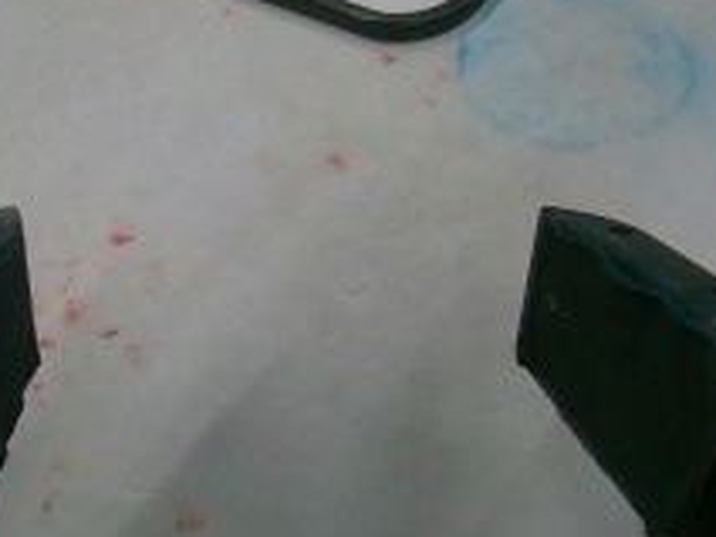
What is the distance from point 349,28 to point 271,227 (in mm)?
53

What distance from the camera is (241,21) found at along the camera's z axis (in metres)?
0.170

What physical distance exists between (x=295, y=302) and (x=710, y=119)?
0.084 meters

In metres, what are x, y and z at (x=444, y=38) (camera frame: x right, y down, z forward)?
(0.018, -0.049, 0.163)

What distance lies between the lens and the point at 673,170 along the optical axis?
0.143 m

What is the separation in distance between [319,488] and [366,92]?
83 millimetres

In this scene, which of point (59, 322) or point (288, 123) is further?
point (288, 123)

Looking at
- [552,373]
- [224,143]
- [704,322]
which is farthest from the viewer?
[224,143]

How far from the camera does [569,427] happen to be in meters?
0.109

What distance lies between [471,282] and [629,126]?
4.5 centimetres

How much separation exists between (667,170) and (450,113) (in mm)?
40

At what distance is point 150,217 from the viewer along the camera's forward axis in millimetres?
143

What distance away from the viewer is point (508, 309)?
13.0 centimetres

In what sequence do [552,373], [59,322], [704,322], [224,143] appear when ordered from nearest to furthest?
[704,322]
[552,373]
[59,322]
[224,143]

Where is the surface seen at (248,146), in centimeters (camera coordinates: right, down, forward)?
(-2.3, -2.5, 15.1)

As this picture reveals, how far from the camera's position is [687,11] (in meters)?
0.163

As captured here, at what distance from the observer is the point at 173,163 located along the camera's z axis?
0.491 ft

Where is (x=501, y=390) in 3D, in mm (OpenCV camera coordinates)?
(23, 20, 122)

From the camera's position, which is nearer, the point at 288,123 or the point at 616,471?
the point at 616,471

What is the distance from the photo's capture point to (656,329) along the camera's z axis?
8.4cm

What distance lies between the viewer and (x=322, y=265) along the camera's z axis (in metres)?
0.136

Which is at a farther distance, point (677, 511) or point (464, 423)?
point (464, 423)
